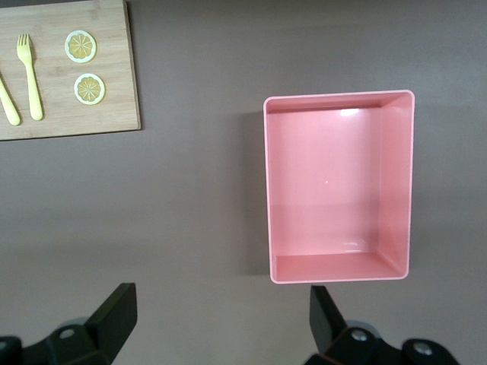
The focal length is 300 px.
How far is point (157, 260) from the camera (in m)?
0.628
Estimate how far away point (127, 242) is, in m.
0.624
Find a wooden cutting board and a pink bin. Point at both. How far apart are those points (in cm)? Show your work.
Wooden cutting board: at (114, 84), depth ≈ 56.6 cm
Pink bin: at (335, 190), depth ≈ 59.3 cm
Difference in the image plane ≈ 48.1 cm
Depth difference = 59.3 − 56.6 = 2.7 cm
Straight-line distance = √(difference in the image plane² + depth difference²) = √(48.1² + 2.7²) = 48.2 cm
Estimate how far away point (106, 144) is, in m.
0.594
